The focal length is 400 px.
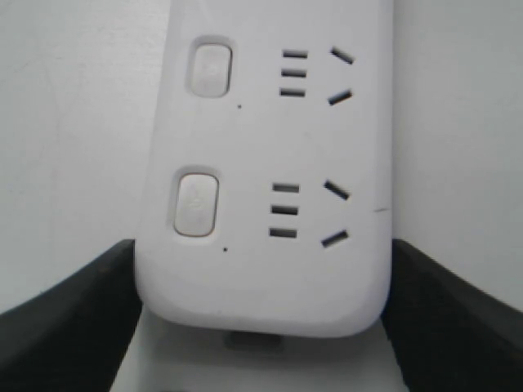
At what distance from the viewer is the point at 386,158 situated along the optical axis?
112mm

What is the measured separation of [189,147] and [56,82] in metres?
0.08

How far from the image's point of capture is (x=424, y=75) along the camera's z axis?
0.503 ft

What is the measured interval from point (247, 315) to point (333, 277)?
0.077ft

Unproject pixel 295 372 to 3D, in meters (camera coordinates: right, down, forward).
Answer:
(0.011, 0.062, 0.129)

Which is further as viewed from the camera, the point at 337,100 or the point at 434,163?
the point at 434,163

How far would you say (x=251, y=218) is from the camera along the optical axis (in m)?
0.11

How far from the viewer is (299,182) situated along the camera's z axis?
4.26 inches

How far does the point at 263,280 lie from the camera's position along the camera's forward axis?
0.334ft

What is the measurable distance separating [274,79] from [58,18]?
10.1 centimetres

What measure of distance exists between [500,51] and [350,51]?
0.244 feet

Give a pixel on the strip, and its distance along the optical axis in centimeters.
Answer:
(262,147), 11.1 centimeters

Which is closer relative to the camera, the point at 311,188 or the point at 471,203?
the point at 311,188

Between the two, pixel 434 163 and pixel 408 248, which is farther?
pixel 434 163

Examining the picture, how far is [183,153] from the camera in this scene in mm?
111

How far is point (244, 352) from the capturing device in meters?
0.13

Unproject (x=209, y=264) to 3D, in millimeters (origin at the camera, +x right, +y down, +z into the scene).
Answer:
(-13, 22, 103)

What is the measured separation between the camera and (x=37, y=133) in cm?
15.0
